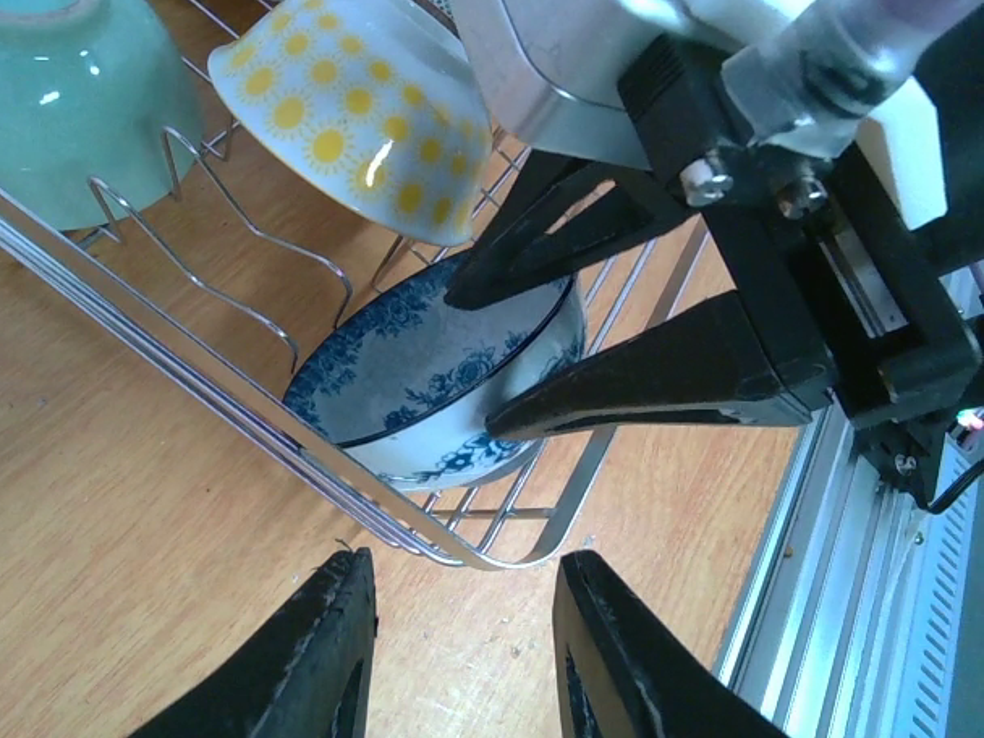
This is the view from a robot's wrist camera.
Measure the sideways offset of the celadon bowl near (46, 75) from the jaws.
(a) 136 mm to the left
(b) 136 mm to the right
a
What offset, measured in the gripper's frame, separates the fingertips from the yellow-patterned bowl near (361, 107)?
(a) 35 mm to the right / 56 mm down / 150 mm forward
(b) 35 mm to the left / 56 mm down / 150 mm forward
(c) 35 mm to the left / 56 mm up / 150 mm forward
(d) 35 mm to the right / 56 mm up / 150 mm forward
c
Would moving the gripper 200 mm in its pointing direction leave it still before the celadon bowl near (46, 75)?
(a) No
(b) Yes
a
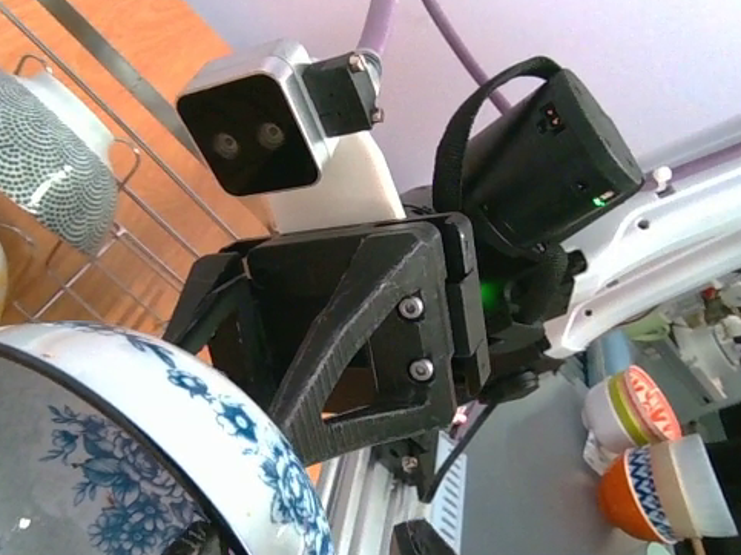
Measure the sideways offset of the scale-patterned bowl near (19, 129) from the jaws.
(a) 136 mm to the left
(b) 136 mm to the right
a
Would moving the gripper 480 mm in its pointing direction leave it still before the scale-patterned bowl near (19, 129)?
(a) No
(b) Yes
a
